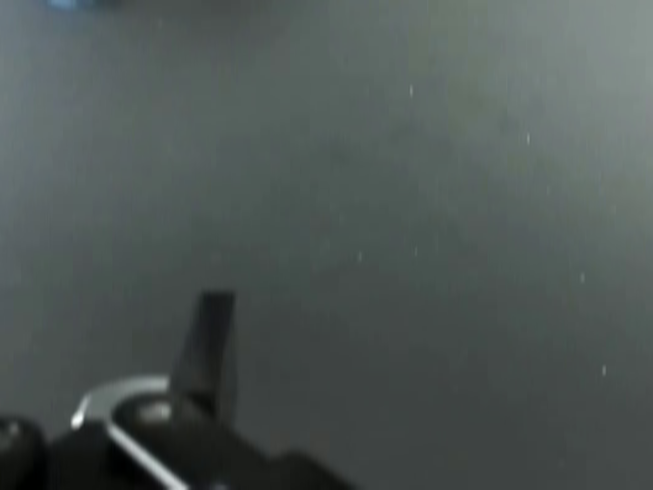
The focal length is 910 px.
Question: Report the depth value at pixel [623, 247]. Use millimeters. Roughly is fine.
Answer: roughly 489 millimeters

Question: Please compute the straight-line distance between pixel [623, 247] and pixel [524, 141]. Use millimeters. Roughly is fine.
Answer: roughly 83 millimeters

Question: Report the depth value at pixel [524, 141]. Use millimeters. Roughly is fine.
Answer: roughly 468 millimeters

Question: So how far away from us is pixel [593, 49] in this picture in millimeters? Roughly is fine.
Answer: roughly 458 millimeters

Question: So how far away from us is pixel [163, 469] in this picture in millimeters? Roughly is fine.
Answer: roughly 105 millimeters

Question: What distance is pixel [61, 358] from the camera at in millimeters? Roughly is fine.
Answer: roughly 482 millimeters

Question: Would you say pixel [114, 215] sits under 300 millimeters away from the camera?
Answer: no

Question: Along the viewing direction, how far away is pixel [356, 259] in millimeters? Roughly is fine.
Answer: roughly 479 millimeters

